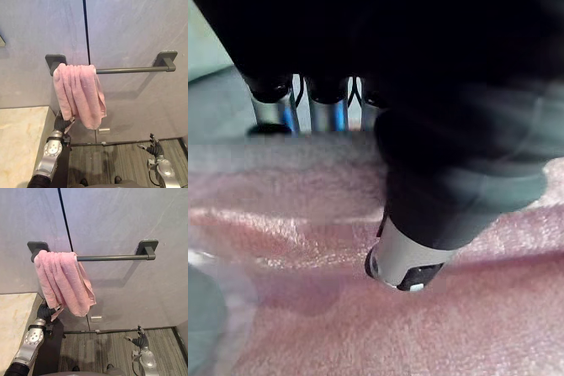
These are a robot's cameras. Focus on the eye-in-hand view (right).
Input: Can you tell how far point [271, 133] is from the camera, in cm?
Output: Somewhere near 12.5 centimetres.
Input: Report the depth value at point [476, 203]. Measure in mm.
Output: Roughly 59 millimetres from the viewpoint.
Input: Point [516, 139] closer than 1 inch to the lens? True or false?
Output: False
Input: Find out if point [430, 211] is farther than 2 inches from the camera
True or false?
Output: True
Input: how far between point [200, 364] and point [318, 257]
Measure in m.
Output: 0.083 metres or so.
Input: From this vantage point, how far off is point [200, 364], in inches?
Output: It's 5.3 inches away.
